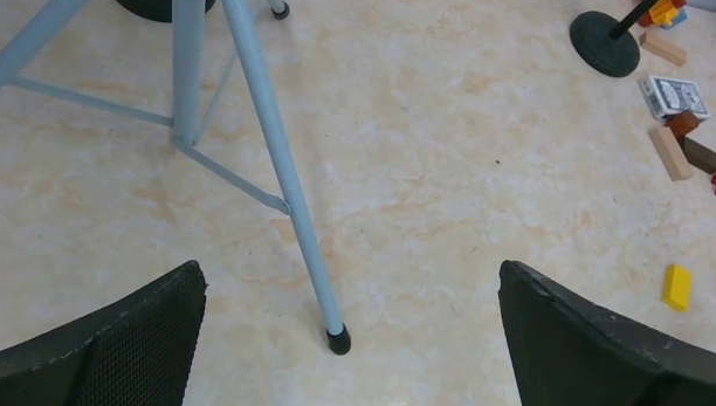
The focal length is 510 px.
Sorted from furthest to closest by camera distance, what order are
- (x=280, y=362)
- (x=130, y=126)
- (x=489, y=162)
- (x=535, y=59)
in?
(x=535, y=59) → (x=489, y=162) → (x=130, y=126) → (x=280, y=362)

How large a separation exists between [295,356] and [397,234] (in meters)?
0.156

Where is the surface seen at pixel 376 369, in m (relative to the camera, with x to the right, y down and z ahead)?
(0.016, 0.144, 0.437)

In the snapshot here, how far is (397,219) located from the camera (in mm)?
510

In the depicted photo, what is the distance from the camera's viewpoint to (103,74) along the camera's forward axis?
0.476m

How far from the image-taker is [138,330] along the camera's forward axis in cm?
10.1

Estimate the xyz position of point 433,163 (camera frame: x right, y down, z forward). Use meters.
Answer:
(0.082, -0.043, 0.554)

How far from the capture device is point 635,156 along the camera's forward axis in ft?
2.183

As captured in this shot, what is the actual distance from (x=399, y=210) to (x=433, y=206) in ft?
0.131

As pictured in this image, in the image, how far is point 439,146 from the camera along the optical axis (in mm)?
567

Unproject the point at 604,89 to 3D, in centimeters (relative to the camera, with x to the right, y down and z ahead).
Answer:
(34.3, -15.8, 70.6)

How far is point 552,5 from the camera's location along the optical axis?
2.474 ft

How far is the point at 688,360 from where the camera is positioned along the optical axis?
0.078 meters

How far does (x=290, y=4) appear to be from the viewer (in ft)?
1.933

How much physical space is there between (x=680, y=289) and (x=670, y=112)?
267mm

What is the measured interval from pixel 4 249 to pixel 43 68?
0.581 feet

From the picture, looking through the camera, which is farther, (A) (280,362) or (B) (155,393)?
(A) (280,362)

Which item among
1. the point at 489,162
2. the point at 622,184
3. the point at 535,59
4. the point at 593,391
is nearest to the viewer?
the point at 593,391

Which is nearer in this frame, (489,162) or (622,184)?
(489,162)

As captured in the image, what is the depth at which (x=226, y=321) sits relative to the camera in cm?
41.5

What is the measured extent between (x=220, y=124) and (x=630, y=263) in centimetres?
48.0

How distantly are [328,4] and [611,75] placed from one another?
1.372ft

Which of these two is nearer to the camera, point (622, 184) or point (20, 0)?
point (20, 0)
